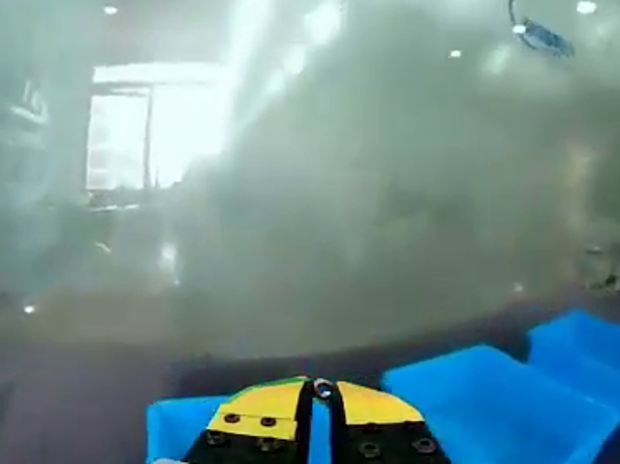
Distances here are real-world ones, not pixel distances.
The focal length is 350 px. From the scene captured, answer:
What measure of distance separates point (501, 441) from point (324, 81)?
1.322 feet

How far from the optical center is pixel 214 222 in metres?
0.365

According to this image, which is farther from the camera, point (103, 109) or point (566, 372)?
point (103, 109)

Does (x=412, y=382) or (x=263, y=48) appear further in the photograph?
(x=263, y=48)

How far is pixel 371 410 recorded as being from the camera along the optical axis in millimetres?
88

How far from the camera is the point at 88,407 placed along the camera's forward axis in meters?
0.246

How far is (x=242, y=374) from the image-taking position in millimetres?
352

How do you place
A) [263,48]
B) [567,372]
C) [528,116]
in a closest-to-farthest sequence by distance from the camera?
[567,372]
[263,48]
[528,116]

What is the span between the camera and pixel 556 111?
0.525m

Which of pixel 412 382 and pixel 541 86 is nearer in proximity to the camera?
pixel 412 382

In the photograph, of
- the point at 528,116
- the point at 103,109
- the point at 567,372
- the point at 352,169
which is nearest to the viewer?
the point at 567,372

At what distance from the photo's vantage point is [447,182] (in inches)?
17.82

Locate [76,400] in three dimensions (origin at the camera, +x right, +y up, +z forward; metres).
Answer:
(-0.223, -0.159, 0.251)

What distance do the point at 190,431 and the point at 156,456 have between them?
5.1cm

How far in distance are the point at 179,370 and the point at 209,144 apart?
24.4 centimetres

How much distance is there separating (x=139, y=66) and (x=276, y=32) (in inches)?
6.20

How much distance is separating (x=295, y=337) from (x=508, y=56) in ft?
1.810

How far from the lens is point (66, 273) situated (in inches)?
12.58

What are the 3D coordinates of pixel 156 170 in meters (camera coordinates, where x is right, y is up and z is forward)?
(-0.160, 0.063, 0.338)

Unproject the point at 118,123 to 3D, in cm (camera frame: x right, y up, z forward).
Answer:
(-20.2, 11.4, 31.6)

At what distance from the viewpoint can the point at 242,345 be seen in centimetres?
39.6

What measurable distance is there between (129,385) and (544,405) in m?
0.378

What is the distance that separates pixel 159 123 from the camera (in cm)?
33.1
